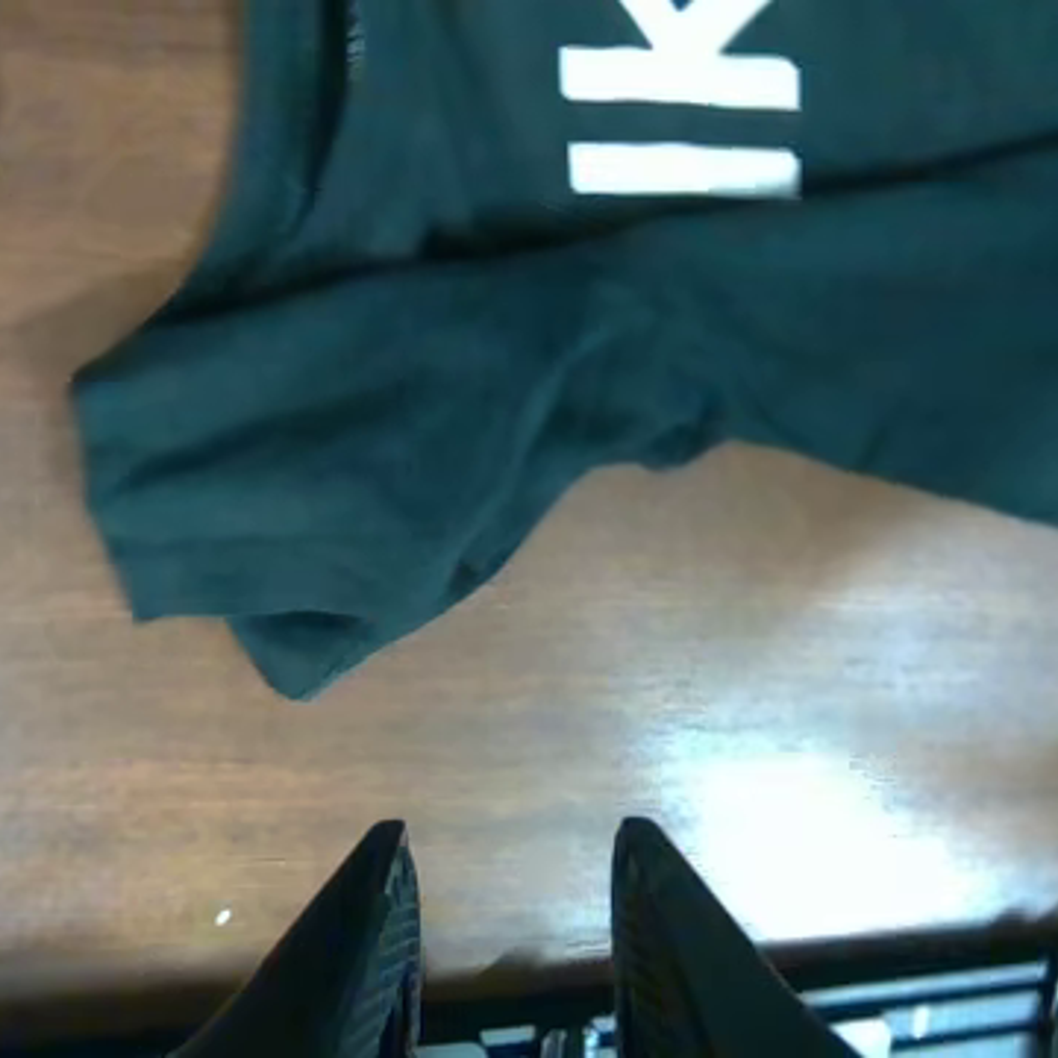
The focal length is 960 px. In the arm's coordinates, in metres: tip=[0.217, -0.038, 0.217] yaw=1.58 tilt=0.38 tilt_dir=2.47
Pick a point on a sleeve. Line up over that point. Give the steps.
Sleeve: pixel (348, 504)
Where the gripper would land: (359, 541)
Offset right in the image ≈ -0.003 m
Offset up in the image ≈ 0.011 m
Image right, in the arm's axes = (cos(yaw), sin(yaw)) = (cos(1.58), sin(1.58)) = (-0.009, 1.000)
Image up, in the arm's axes = (-sin(yaw), cos(yaw)) = (-1.000, -0.009)
Move = offset right × image right + offset up × image up = -0.003 × (-0.009, 1.000) + 0.011 × (-1.000, -0.009) = (-0.011, -0.003) m
Goal = tip + move = (0.217, -0.038) + (-0.011, -0.003) = (0.206, -0.041) m
Length of the move = √((-0.011)² + (-0.003)²) = 0.011 m
Lined up before the move (within 0.02 m)? 0.011 < 0.02, so yes
